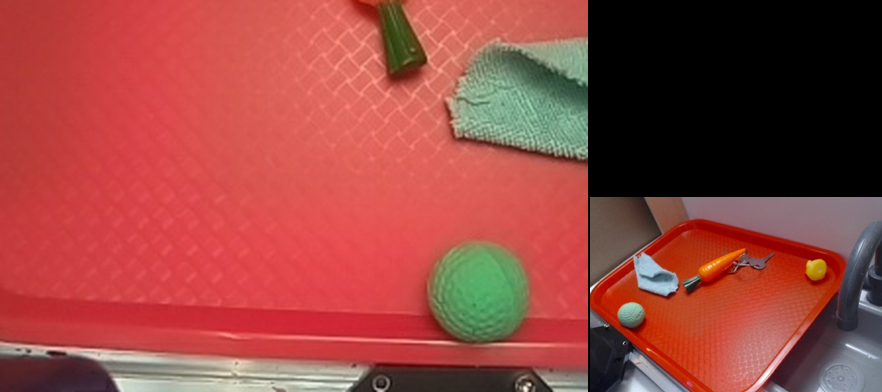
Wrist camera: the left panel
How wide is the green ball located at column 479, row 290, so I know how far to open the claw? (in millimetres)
About 40 millimetres, judging by the image.
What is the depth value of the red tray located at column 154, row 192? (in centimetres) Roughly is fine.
29 centimetres from the camera.
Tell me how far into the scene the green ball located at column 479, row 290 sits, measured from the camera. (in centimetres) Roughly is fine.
26 centimetres from the camera.
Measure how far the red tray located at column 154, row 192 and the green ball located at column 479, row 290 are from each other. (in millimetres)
The distance is about 149 millimetres.
